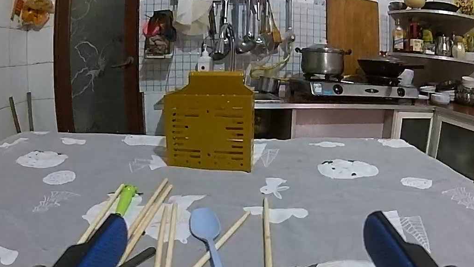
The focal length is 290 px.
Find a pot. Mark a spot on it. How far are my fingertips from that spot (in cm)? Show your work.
Where the fingertips would meet: pixel (246, 208), depth ≈ 12.9 cm
Pot: pixel (322, 59), depth ≈ 144.1 cm
Ahead = object depth - fingertip depth = 144.1 - 12.9 = 131.2 cm
Right of the fingertips ≈ 41.2 cm
Down from the fingertips ≈ -40.7 cm
Straight-line distance = √(ahead² + right² + down²) = √(131.2² + 41.2² + (-40.7)²) = 143.4 cm
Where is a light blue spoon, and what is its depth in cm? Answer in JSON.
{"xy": [215, 257], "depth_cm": 24.4}
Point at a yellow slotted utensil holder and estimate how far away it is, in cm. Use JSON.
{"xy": [210, 129], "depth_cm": 47.8}
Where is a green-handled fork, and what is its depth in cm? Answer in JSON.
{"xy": [124, 198], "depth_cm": 35.4}
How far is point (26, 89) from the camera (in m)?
1.557
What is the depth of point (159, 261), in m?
0.244
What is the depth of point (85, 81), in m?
1.668
